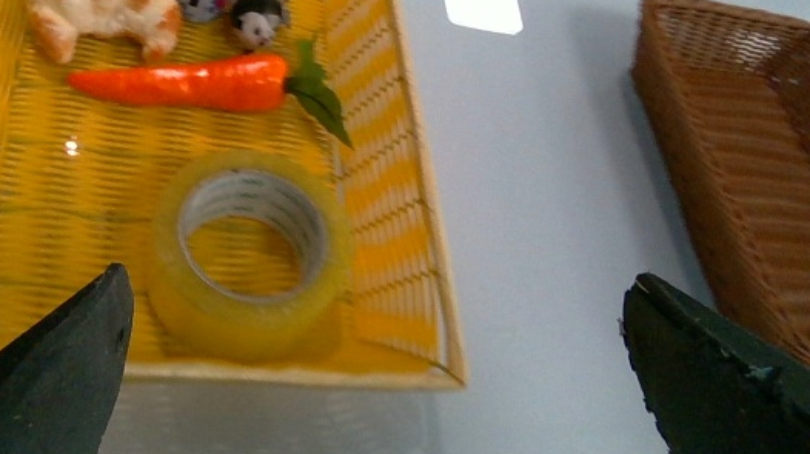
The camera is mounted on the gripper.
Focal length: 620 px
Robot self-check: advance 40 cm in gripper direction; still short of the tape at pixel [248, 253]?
No

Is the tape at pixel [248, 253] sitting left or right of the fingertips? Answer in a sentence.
With respect to the fingers, the tape at pixel [248, 253] is located on the left.

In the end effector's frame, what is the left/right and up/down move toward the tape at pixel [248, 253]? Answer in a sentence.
Aligning the claw with the tape at pixel [248, 253] in the end effector's frame takes 5.1 cm left and 17.5 cm down.

